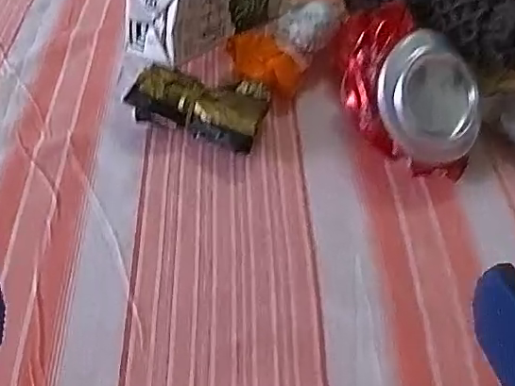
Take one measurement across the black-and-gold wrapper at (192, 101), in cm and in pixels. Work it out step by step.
Real size ~ 7.2 cm
Edge pixels: (134, 82), (262, 125)
Size in pixels = sqrt((262 - 134)**2 + (125 - 82)**2) = 135 px
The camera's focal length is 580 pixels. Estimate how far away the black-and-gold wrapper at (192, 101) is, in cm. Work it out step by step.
Depth = focal length * real size / size in pixels = 580 * 7.2 / 135 = 30.9 cm
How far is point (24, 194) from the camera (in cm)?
28.8
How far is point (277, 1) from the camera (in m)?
0.394
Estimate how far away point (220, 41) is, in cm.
35.9
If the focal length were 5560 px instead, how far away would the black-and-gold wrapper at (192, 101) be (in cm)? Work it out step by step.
Depth = focal length * real size / size in pixels = 5560 * 7.2 / 135 = 296.5 cm
